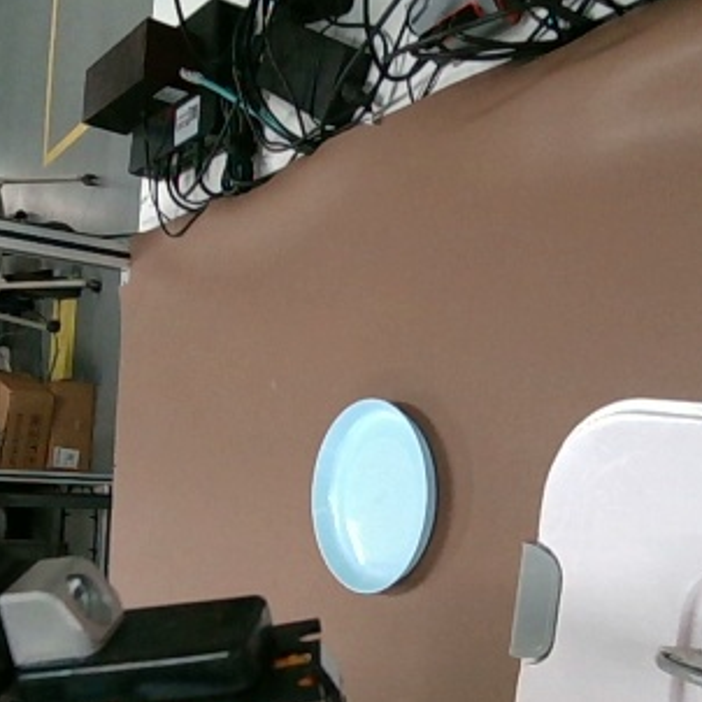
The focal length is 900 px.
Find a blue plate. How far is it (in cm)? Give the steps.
Location: (377, 470)
Edge pixels: (374, 400), (374, 591)
Size in pixels = 591 - 400 = 191 px
Physical size ≈ 18.0 cm
Depth = focal length * physical size / size in pixels = 900 * 18.0 / 191 = 84.8 cm
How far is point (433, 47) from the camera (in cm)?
83.6
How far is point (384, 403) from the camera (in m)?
0.839
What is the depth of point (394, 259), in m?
0.881
